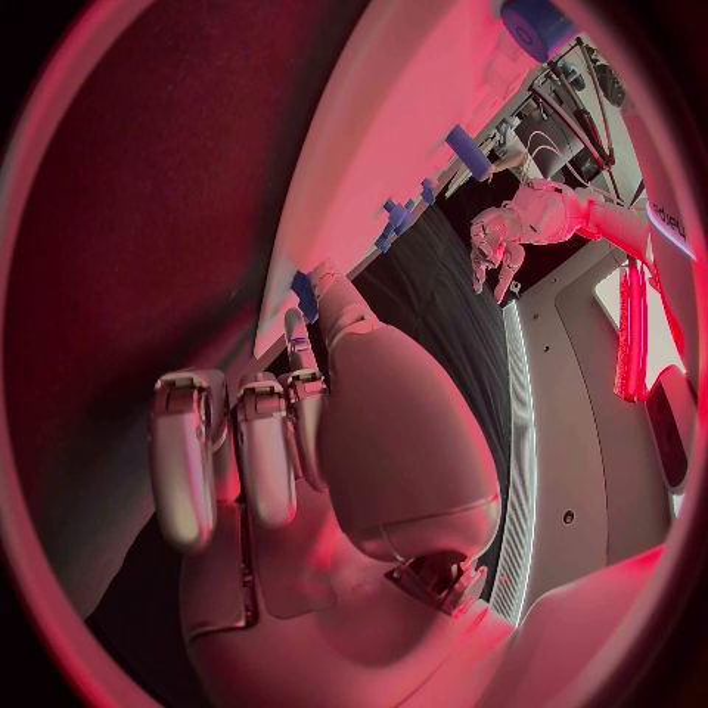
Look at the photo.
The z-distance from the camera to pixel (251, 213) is 0.060 m.
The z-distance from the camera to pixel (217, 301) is 0.078 m.
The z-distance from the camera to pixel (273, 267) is 0.094 m.
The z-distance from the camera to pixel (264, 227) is 0.074 m.
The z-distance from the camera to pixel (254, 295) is 0.108 m.
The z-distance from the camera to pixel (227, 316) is 0.095 m.
